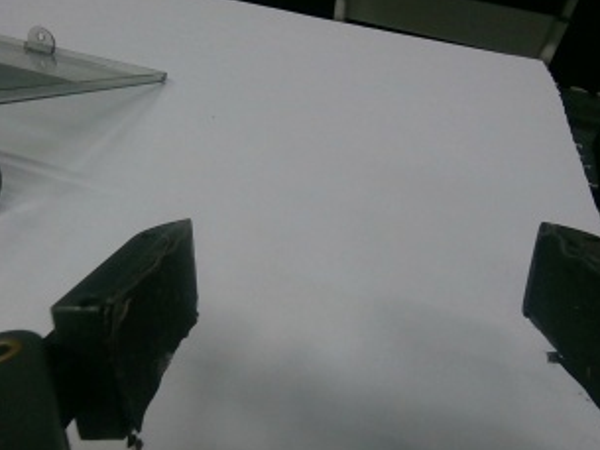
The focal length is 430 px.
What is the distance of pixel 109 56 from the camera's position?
0.288m

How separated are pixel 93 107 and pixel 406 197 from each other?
17.6 centimetres

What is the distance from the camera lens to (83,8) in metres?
0.347

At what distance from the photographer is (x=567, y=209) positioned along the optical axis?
0.694ft

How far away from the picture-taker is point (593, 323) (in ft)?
0.242

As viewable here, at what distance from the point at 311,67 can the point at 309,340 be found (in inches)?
8.83

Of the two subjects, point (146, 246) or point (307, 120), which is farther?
point (307, 120)

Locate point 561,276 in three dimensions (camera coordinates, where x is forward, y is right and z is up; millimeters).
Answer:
(82, 52, -10)

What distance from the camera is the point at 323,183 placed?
208 millimetres

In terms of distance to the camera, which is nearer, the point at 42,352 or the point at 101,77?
the point at 42,352

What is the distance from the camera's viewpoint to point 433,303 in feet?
0.522

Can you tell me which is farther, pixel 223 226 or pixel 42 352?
pixel 223 226

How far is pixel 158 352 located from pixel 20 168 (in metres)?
0.163

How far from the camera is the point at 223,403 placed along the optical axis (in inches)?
4.93

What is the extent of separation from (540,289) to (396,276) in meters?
0.080

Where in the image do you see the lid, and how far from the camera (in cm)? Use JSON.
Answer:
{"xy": [20, 63], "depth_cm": 26.5}

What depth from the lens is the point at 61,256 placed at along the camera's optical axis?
16.0 cm

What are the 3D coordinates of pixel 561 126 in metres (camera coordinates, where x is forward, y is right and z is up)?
(0.277, 0.175, 0.066)
